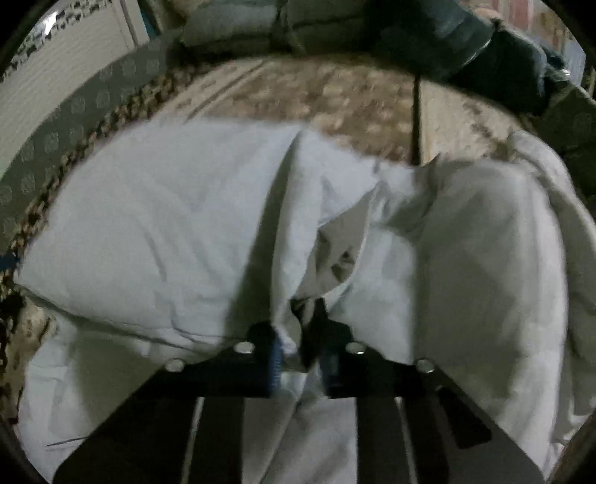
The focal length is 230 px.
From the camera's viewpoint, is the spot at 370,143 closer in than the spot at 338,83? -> Yes
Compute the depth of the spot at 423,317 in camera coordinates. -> Approximately 0.12 metres
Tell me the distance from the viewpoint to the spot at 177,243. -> Approximately 0.13 metres
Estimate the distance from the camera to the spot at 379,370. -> Approximately 0.07 metres
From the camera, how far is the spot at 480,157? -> Approximately 0.24 metres
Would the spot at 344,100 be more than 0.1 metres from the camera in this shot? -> Yes
